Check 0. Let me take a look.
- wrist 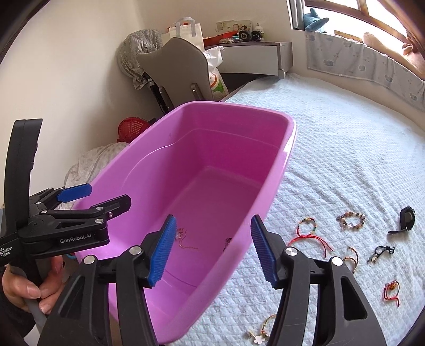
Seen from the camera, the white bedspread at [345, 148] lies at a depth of 39.8 cm.
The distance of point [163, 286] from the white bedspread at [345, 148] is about 63.3 cm.
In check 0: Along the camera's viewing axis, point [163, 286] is 26.8 cm out.
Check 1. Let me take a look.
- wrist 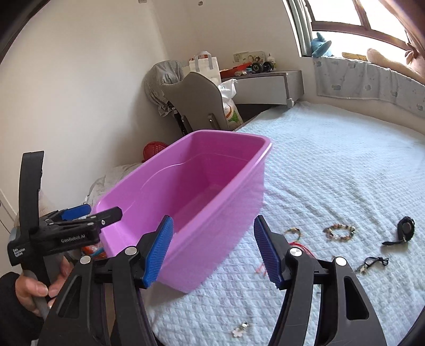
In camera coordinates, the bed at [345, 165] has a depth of 43.2 cm.
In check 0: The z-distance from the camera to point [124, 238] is 29.0 cm.
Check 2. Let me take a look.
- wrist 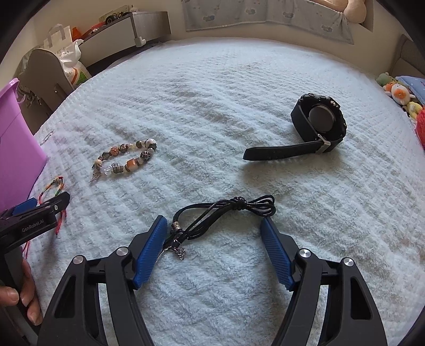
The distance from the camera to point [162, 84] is 26.7 cm.
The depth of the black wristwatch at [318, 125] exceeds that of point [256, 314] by 8.0 cm.
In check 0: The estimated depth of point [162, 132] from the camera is 31.2 cm.
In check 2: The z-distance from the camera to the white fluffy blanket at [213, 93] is 21.9 cm.
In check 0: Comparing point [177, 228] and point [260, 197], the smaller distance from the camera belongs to point [260, 197].
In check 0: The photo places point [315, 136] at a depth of 45.9 cm.
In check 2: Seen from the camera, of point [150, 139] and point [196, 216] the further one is point [150, 139].
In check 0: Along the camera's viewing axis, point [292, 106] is 59.9 cm out.
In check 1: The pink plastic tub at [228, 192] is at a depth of 22.5 cm.
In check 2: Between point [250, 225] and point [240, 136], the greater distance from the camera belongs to point [240, 136].
